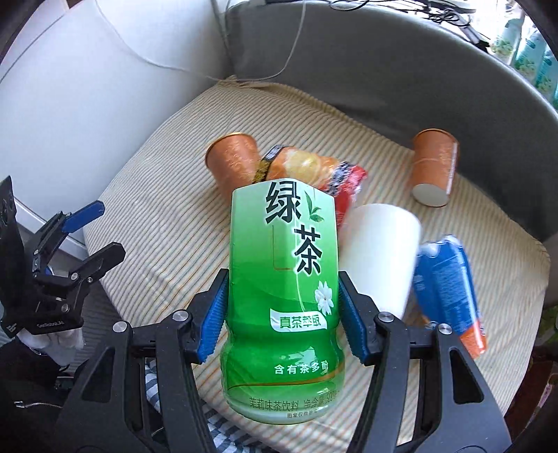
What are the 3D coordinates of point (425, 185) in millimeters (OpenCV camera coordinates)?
(165, -40, 201)

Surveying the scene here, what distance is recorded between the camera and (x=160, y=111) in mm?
392

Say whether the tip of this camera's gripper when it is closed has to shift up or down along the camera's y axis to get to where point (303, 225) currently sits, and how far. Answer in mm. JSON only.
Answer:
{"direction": "up", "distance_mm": 34}

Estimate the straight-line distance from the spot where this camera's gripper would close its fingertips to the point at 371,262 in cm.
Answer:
7.0

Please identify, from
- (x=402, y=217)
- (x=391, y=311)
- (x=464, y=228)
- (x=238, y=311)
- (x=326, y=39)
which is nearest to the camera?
(x=238, y=311)

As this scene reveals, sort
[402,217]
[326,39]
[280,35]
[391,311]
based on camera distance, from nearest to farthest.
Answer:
[391,311] → [402,217] → [326,39] → [280,35]

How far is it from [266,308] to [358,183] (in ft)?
0.417

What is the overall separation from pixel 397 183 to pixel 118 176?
0.497m

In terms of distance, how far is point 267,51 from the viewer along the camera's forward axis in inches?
13.30

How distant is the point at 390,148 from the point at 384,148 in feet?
0.036

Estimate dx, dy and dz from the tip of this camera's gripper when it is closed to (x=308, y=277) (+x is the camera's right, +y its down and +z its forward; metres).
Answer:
(0.011, -0.012, -0.042)

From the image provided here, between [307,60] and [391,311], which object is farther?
[307,60]

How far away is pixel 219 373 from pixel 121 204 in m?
0.310

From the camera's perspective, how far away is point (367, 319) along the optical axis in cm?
7.6

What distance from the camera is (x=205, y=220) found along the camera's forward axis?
26.2 centimetres

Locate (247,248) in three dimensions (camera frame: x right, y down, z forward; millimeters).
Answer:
(-15, 13, 94)

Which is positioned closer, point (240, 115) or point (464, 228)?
point (464, 228)

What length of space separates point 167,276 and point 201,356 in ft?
0.666

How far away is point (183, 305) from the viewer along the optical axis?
0.212 meters

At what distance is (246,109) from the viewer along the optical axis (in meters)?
0.361

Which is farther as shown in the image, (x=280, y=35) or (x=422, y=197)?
(x=280, y=35)

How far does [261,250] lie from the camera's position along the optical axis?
0.091m

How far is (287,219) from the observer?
3.62 inches

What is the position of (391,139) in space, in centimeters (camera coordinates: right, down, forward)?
(18.4, -13.5, 30.6)

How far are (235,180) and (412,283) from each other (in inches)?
8.07

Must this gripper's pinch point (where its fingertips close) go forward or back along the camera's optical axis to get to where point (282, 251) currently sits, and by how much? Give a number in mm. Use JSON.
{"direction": "back", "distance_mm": 41}

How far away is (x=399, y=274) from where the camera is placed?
142 mm
